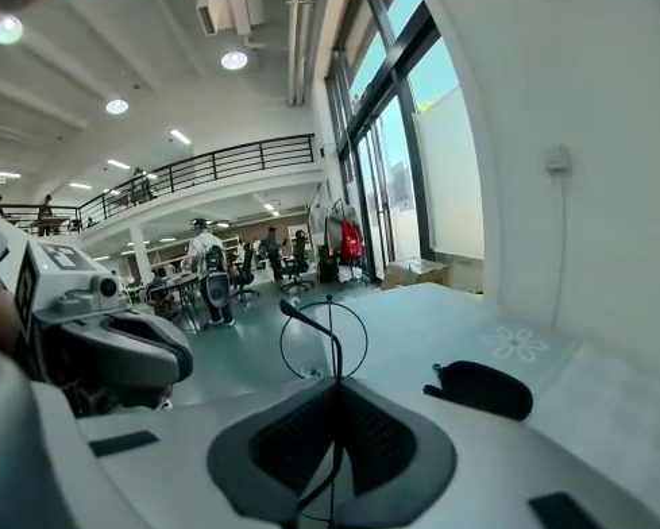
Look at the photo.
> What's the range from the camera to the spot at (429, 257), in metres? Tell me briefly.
Its depth is about 1.83 m.
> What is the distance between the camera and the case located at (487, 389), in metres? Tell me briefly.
0.26 m or so.
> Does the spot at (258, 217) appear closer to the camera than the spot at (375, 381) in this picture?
no
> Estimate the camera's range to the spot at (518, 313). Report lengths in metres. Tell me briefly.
Somewhere near 0.48 m.
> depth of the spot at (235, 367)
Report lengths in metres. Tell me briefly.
Roughly 1.66 m.
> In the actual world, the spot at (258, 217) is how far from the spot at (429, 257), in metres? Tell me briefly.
About 3.91 m.
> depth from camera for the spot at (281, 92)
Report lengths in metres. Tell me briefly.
The depth is 3.75 m.
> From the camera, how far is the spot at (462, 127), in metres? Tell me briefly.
Approximately 1.12 m.
